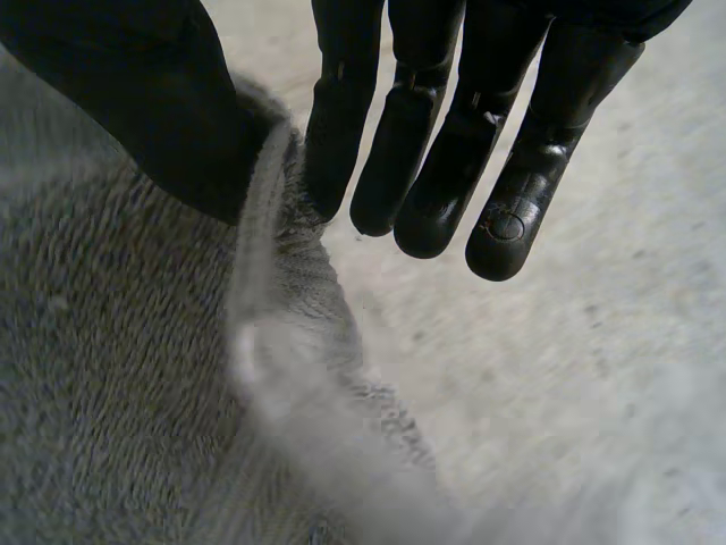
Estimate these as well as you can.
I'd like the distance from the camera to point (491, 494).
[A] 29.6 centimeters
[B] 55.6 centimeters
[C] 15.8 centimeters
B
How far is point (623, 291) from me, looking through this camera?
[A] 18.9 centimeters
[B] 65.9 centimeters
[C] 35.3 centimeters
B
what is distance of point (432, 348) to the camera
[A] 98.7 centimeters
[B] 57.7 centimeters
B
